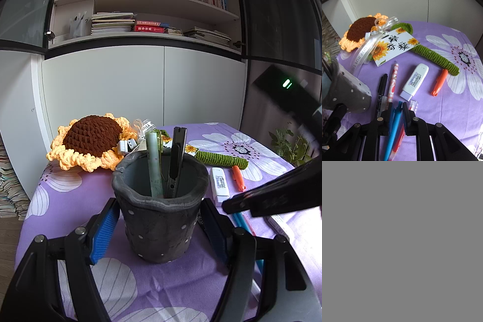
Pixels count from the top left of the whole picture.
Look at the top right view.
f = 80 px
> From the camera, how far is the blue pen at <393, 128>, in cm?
11 centimeters.
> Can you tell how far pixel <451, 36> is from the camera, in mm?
219 millimeters.
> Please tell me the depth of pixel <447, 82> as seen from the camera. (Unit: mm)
147 millimeters.
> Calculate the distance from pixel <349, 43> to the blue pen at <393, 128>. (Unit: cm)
27 centimeters.
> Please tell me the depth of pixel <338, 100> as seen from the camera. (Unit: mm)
64 millimeters.
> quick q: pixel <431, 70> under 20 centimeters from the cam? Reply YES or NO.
YES.
